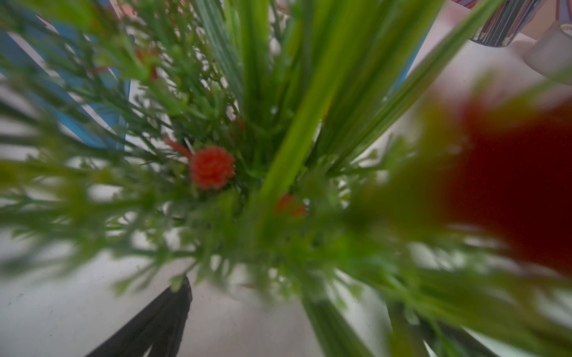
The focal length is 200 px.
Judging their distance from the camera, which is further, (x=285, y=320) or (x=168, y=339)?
(x=285, y=320)

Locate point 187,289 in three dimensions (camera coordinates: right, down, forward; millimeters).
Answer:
(-47, 52, 96)

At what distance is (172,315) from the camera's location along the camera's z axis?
0.08m

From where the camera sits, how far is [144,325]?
0.220ft

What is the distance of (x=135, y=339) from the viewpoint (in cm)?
6.4

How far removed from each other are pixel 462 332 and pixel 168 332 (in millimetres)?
105

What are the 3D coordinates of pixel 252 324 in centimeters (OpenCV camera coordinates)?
(-2.2, 9.0, 12.9)

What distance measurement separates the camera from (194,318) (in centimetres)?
12.8

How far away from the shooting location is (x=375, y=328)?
0.13 meters

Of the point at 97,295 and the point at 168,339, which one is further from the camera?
the point at 97,295

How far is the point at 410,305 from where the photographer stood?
0.249 feet

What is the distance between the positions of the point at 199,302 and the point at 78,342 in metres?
0.07

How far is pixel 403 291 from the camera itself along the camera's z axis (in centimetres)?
7.9

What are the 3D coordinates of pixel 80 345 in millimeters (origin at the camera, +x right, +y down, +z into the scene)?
(-123, 95, 119)

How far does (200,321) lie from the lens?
12.8 cm

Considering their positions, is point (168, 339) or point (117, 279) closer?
point (168, 339)

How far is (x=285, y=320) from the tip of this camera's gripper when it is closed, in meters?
0.05

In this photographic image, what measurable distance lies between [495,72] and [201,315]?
46.5 centimetres

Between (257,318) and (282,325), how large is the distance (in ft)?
0.06

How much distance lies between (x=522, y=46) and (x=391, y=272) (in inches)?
20.40

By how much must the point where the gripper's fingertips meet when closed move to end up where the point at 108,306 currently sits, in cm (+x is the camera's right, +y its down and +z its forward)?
(-11.5, 3.0, 3.4)

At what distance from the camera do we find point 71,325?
0.12 m

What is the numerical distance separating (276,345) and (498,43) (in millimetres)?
535
